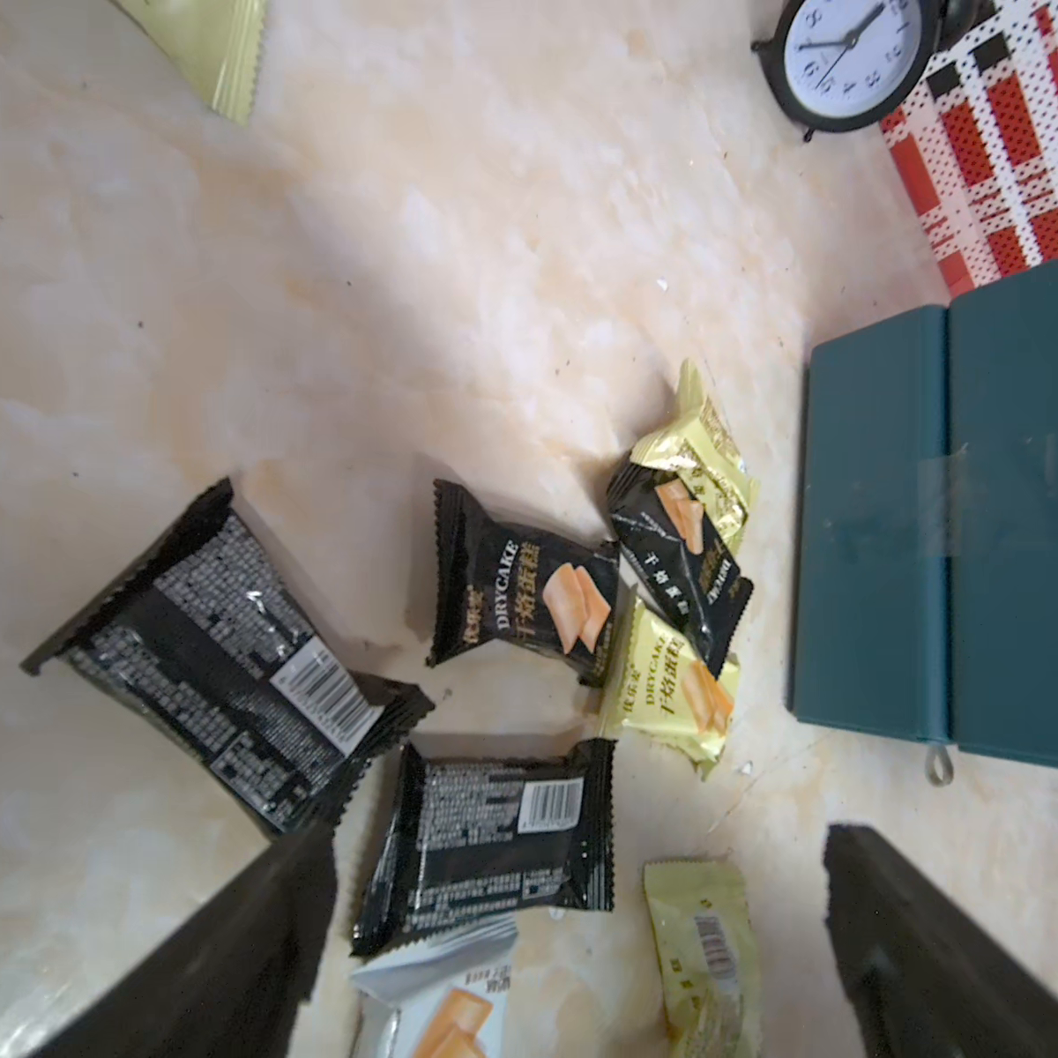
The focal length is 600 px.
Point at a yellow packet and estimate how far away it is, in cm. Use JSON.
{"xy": [698, 901], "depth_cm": 24.4}
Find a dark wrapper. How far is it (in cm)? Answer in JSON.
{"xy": [527, 589], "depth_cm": 19.9}
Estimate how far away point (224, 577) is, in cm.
14.4
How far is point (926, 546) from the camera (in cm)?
27.5
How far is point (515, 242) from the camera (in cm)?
23.0
